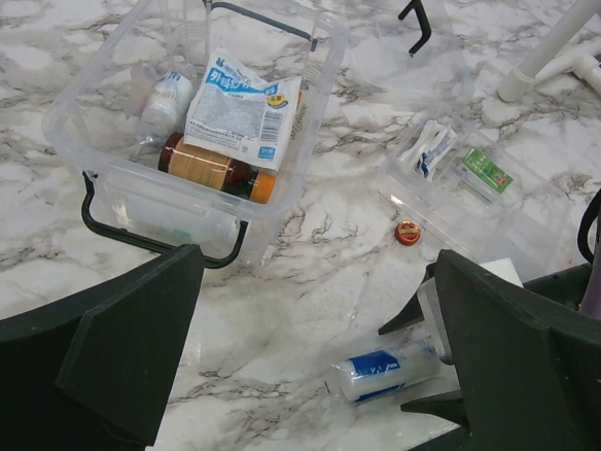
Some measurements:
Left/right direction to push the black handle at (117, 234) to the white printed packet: right.
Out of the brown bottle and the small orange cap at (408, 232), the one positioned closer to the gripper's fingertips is the brown bottle.
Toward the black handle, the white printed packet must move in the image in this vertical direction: down.
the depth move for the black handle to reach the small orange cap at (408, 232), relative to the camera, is farther
